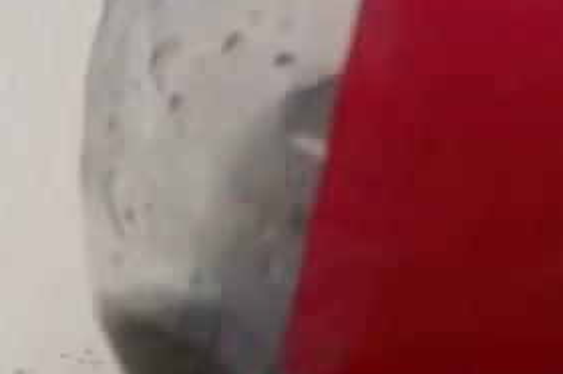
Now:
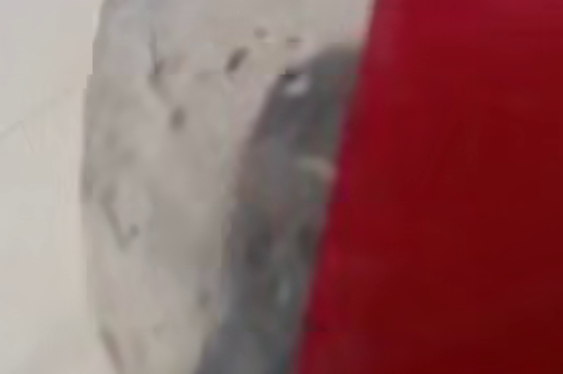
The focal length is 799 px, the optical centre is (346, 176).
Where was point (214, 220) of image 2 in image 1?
moved
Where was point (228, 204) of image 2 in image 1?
moved
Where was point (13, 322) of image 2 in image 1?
out of view
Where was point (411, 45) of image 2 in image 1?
moved
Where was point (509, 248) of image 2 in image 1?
on the gripper
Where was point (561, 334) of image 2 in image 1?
on the gripper
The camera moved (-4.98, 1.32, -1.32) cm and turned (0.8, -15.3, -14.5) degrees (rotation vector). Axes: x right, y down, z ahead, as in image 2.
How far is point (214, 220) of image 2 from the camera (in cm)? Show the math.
Same point in image 1: it moved, so can't triangulate
Estimated depth: about 11.2 cm
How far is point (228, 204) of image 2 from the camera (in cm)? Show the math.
Same point in image 1: it moved, so can't triangulate
Estimated depth: about 10.5 cm
